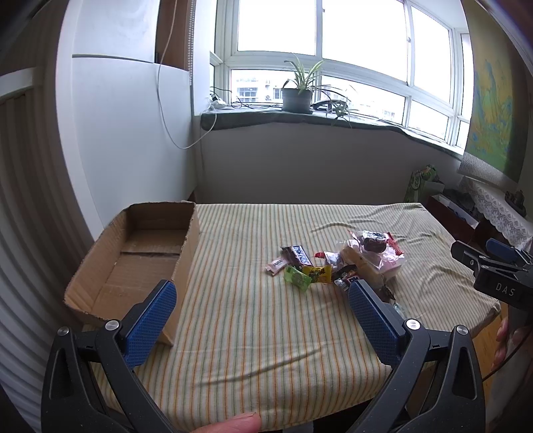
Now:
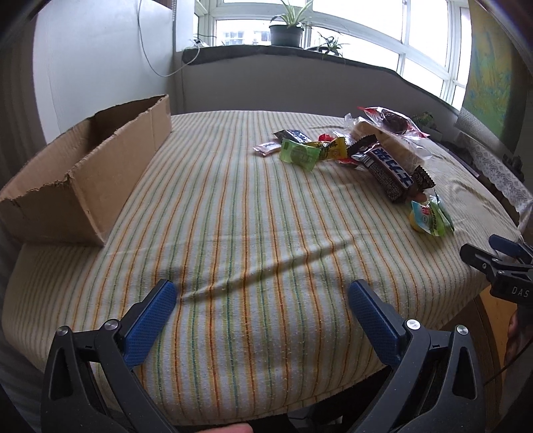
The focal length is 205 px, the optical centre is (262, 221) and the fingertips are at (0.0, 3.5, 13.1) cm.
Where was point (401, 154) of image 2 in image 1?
[372, 277]
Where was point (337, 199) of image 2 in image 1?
[318, 318]
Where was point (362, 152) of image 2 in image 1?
[342, 278]
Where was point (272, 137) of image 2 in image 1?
[280, 249]
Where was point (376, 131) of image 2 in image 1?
[357, 257]
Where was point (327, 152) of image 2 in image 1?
[317, 278]
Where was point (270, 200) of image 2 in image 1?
[274, 321]
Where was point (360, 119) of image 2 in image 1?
[347, 242]
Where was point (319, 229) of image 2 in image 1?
[301, 342]
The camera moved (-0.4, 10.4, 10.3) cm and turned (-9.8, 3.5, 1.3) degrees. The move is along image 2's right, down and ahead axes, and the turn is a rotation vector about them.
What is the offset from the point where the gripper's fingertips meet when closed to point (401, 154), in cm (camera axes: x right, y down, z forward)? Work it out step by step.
Match in image 1: (372, 277)
Lens distortion: too large to triangulate
Depth by eye ≈ 17.3 cm
Right of the camera ≈ 14.7 cm
Down from the camera ≈ -7.2 cm
Offset = (right, down, depth) - fingertips = (14.7, -7.2, 17.3) - (0.0, 3.5, 13.1) = (14.7, -10.7, 4.2) cm
Between the fingers? no
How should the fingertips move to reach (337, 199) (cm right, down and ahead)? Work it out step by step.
Match in image 1: (318, 318)
Lens distortion: too large to triangulate
Depth by eye ≈ 17.0 cm
Right of the camera ≈ 6.6 cm
Down from the camera ≈ -2.0 cm
Offset = (right, down, depth) - fingertips = (6.6, -2.0, 17.0) - (0.0, 3.5, 13.1) = (6.6, -5.5, 3.9) cm
Between the fingers? no
